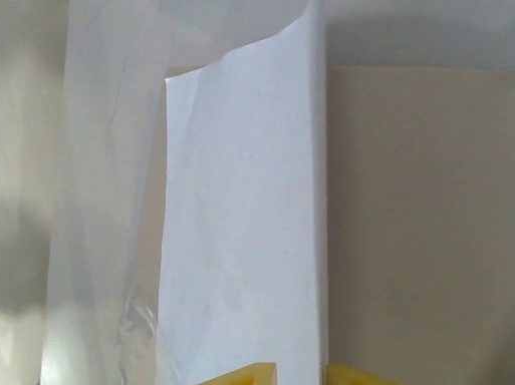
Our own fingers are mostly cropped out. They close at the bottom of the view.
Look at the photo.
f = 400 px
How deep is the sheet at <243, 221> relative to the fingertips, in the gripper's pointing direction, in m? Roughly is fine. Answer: 0.09 m along the approach axis.
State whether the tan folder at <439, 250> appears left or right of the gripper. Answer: The tan folder at <439, 250>? right.
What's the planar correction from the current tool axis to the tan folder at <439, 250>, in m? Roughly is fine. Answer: Move 0.04 m right and 0.02 m up.
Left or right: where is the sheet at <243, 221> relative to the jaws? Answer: Easy: left.
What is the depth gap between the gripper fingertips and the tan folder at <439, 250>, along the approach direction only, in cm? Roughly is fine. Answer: 3 cm forward.
